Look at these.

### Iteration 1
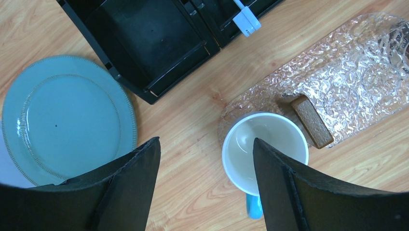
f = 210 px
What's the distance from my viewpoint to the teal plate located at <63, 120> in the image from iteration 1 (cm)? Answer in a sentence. The teal plate located at <63, 120> in the image from iteration 1 sits about 33.0 cm away.
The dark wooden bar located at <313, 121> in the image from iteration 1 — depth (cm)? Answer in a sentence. Its depth is about 21.5 cm.

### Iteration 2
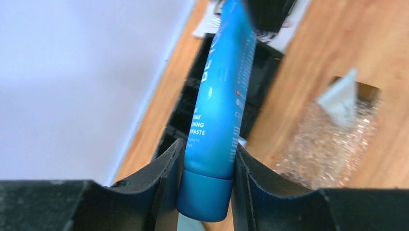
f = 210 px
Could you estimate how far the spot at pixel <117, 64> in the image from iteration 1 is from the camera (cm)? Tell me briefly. 25.3 cm.
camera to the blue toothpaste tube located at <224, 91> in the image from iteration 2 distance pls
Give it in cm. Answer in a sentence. The camera is 10.7 cm from the blue toothpaste tube located at <224, 91> in the image from iteration 2.
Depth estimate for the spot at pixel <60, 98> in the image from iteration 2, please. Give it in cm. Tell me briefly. Approximately 51.1 cm.
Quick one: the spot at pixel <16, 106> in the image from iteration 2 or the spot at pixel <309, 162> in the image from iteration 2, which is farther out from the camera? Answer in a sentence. The spot at pixel <16, 106> in the image from iteration 2 sits farther back.
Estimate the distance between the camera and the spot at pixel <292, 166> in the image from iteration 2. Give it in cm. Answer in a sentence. It's about 39.1 cm away.
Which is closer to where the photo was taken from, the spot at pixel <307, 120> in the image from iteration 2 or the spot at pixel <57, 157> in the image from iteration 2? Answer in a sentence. It looks like the spot at pixel <307, 120> in the image from iteration 2 is nearer.
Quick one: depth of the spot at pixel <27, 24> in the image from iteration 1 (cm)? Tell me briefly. 32.7 cm, roughly.
